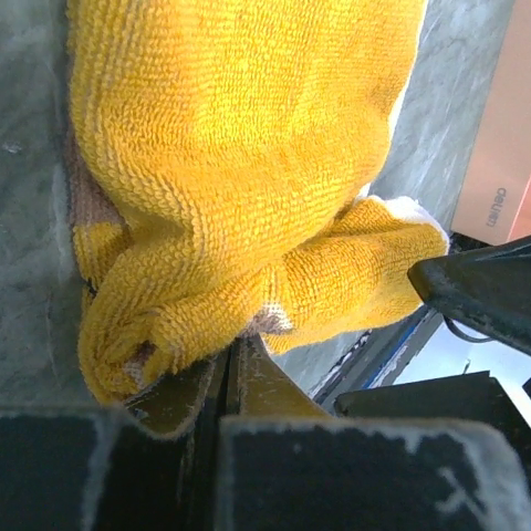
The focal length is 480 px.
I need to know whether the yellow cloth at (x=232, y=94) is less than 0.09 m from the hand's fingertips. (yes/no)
yes
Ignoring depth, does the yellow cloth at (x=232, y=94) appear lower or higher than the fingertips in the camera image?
higher
